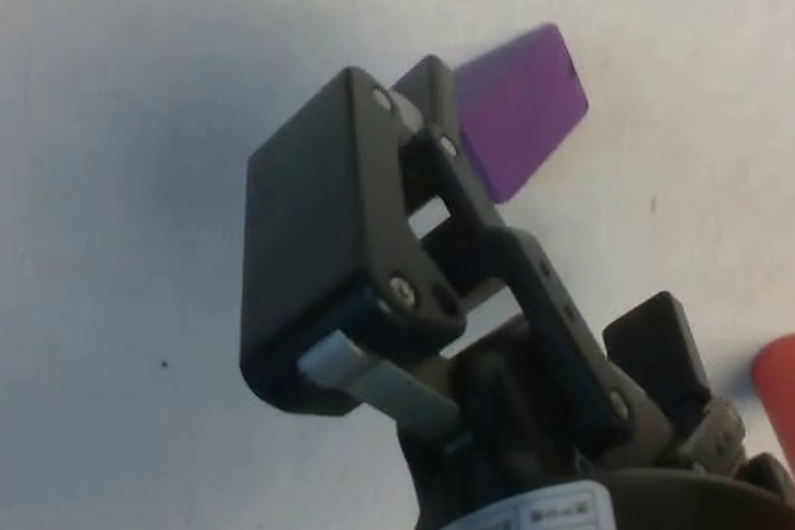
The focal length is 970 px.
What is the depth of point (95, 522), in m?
0.381
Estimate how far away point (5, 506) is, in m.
0.373
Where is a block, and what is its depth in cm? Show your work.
Location: (522, 110)
Edges: (493, 50), (547, 157)
Apparent size = sqrt((547 - 493)**2 + (157 - 50)**2) = 120 px
Physical size ~ 3.2 cm
Distance from the camera = focal length * physical size / apparent size = 970 * 3.2 / 120 = 25.9 cm
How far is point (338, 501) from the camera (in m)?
0.378
